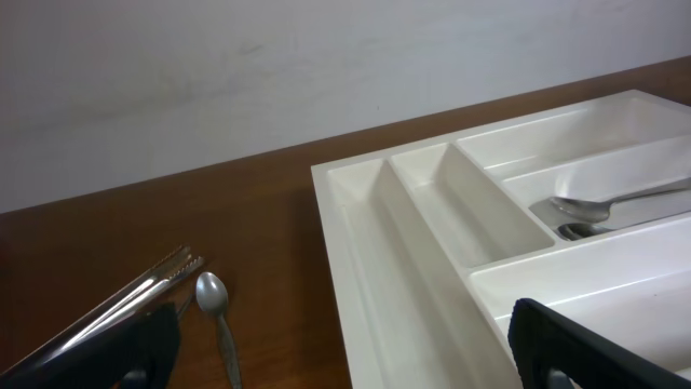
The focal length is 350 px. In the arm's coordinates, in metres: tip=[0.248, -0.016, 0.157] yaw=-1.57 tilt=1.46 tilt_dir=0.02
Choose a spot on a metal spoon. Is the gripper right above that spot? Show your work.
Metal spoon: pixel (588, 211)
Spot straight below the gripper: below the picture
Offset right in the picture: about 0.219 m
Offset up in the picture: about 0.222 m
Picture right, in the arm's axes = (cos(yaw), sin(yaw)) = (cos(-1.57), sin(-1.57)) = (0.001, -1.000)
Picture up, in the arm's axes = (-sin(yaw), cos(yaw)) = (1.000, 0.001)
Move = offset right * picture right + offset up * picture up = 0.219 * (0.001, -1.000) + 0.222 * (1.000, 0.001) = (0.222, -0.219) m
Goal = tip + move = (0.248, -0.016) + (0.222, -0.219) = (0.470, -0.235) m
Distance to move = sqrt(0.222^2 + (-0.219)^2) = 0.312 m
Lined up (within 0.02 m)? 0.312 >= 0.02, so no
